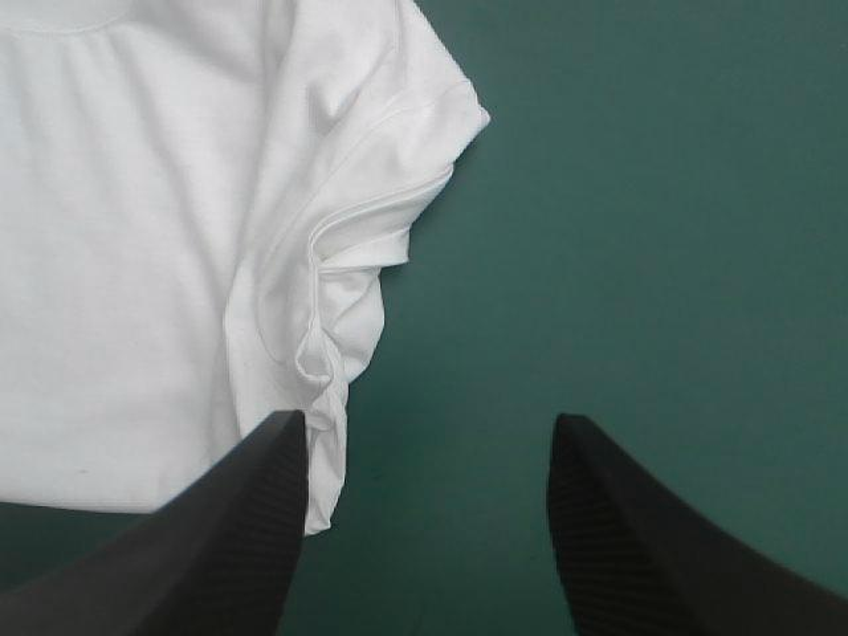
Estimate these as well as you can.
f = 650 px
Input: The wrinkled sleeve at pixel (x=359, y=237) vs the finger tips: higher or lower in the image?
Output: Higher
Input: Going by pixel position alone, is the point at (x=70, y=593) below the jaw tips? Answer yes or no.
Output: Yes
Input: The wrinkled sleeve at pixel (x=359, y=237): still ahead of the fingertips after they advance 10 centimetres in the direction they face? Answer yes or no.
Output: Yes
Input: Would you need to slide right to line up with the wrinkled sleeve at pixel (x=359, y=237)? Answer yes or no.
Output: No
